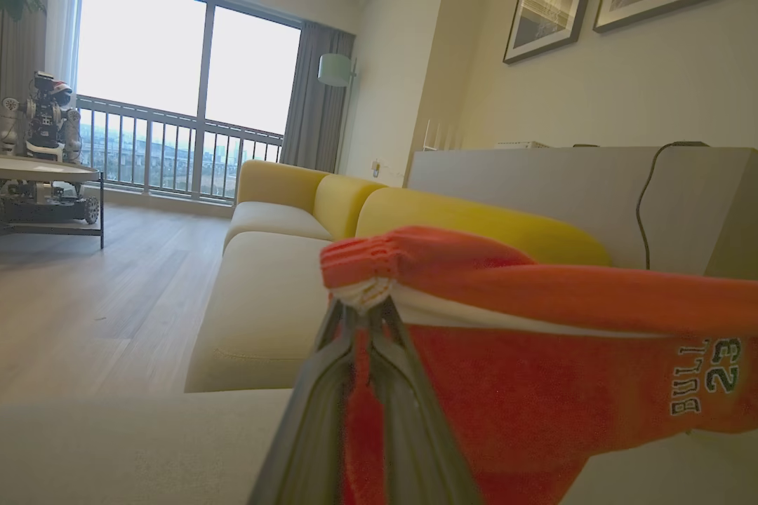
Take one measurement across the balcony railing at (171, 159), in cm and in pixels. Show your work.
True size ≈ 70.5 cm
Opposite edges: (165, 192), (180, 114)
Size in the image = √((180 - 165)² + (192 - 114)²) = 79 px
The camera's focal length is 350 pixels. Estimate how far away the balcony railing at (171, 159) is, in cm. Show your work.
Depth = focal length · true size / size in the image = 350 · 70.5 / 79 = 312.3 cm
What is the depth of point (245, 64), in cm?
308.1
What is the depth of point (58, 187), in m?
2.118
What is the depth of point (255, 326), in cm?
70.4
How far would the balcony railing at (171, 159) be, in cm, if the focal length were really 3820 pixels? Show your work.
Depth = focal length · true size / size in the image = 3820 · 70.5 / 79 = 3409.0 cm
